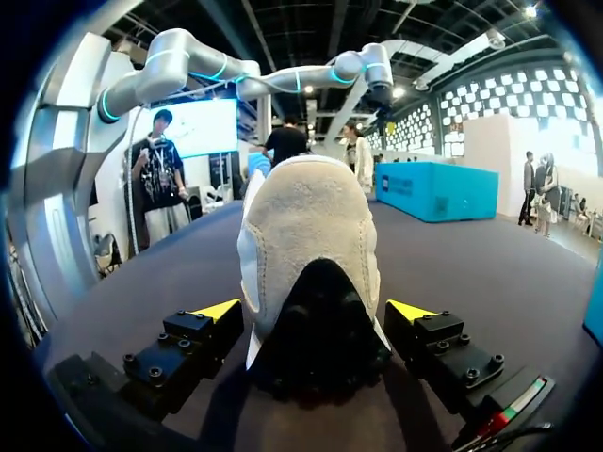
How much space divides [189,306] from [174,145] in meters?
2.011

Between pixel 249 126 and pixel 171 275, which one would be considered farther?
pixel 249 126

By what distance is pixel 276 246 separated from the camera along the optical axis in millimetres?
83

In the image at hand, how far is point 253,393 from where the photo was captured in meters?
0.086

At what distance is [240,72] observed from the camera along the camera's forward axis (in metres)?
0.509

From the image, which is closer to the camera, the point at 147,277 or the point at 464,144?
the point at 147,277

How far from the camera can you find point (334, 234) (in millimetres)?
84

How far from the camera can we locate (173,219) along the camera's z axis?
4.983 feet

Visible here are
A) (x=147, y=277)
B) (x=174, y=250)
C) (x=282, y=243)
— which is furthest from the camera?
(x=174, y=250)

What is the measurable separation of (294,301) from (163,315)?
16.9 centimetres

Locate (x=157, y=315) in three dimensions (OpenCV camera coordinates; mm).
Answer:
(-159, 86, 140)

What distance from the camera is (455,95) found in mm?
3898

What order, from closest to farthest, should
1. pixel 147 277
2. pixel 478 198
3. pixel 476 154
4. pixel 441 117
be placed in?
pixel 147 277, pixel 478 198, pixel 476 154, pixel 441 117

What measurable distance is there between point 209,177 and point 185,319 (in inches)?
186.74

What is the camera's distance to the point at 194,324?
0.220 feet

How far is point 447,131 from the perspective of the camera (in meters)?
4.784

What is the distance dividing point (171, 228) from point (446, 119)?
7430 mm

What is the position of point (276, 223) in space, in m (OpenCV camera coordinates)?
(-0.016, -0.003, 0.084)

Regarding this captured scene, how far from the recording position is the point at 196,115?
1598mm

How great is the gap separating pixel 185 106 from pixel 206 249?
2211 millimetres

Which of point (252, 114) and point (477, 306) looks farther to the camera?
point (252, 114)

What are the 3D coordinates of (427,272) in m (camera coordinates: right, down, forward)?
(0.137, 0.050, 0.210)

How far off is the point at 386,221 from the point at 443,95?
23.688 ft
